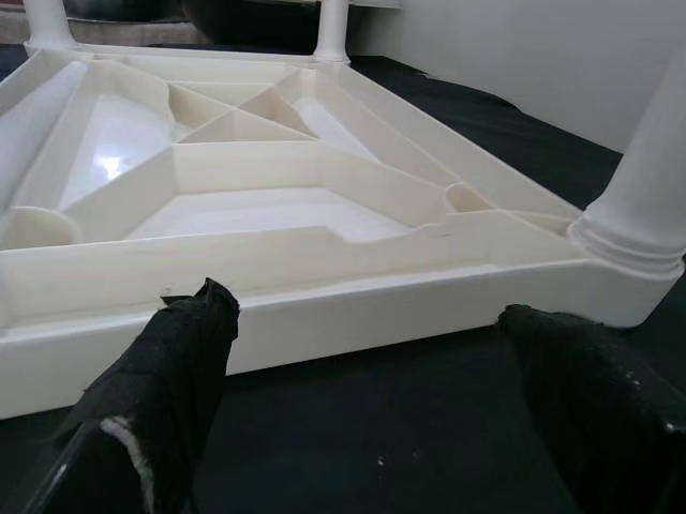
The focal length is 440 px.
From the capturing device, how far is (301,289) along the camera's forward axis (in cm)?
19.0

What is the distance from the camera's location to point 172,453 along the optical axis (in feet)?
0.22

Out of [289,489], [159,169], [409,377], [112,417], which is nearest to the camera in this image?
[112,417]

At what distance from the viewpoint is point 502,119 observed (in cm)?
61.8

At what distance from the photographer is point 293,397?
17.5 cm

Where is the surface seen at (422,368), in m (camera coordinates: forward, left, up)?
(0.194, -0.032, -0.050)

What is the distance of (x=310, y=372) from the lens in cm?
18.6

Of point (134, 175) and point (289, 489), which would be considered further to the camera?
point (134, 175)

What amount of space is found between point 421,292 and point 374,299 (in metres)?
0.02

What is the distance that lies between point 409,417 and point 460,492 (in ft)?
0.11

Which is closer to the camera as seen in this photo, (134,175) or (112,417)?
(112,417)

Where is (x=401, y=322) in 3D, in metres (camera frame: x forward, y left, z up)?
(0.182, -0.021, -0.028)

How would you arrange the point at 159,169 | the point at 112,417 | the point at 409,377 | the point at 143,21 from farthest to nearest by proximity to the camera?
1. the point at 143,21
2. the point at 159,169
3. the point at 409,377
4. the point at 112,417

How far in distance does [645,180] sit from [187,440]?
210 mm

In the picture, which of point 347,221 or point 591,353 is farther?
point 347,221

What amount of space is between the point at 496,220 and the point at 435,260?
0.04m

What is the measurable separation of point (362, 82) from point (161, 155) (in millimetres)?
288

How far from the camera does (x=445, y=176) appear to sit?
0.29 m

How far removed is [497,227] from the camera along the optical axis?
0.22 meters

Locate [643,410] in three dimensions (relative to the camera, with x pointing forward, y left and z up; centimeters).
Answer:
(6.3, -4.2, -2.2)

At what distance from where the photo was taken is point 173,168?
26.1 centimetres

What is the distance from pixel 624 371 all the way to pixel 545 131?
0.59 metres

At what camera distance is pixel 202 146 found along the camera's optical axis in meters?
0.26
